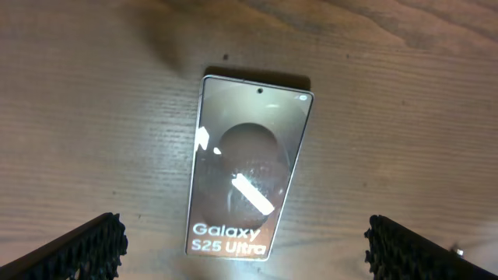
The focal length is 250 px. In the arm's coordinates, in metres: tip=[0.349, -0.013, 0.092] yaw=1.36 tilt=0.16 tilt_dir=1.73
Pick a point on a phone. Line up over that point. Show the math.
Phone: at (253, 113)
Going straight down, the gripper lands at: (230, 137)
Error right in the image: about 0.016 m
Error up in the image: about 0.018 m
Image right, in the arm's axes = (cos(yaw), sin(yaw)) = (cos(1.36), sin(1.36)) = (0.209, 0.978)
Image up, in the arm's axes = (-sin(yaw), cos(yaw)) = (-0.978, 0.209)
Move = error right * image right + error up * image up = 0.016 * (0.209, 0.978) + 0.018 * (-0.978, 0.209) = (-0.014, 0.019) m
New position = tip + move = (0.349, -0.013) + (-0.014, 0.019) = (0.335, 0.006) m
Distance to move = sqrt((-0.014)^2 + 0.019^2) = 0.024 m
Lined up before the move (within 0.02 m)? 0.024 >= 0.02, so no
